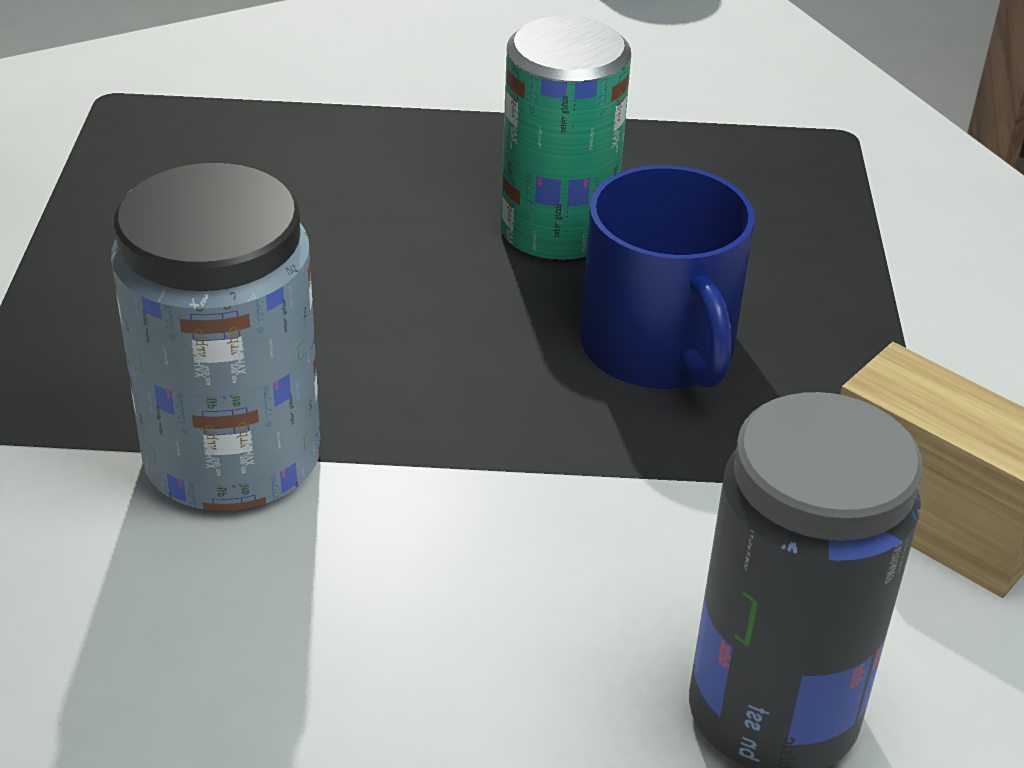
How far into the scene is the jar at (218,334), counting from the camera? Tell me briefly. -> 685 mm from the camera.
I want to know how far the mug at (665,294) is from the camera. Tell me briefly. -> 798 mm from the camera.
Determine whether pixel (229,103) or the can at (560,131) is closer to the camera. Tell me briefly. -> The can at (560,131), by the look of it.
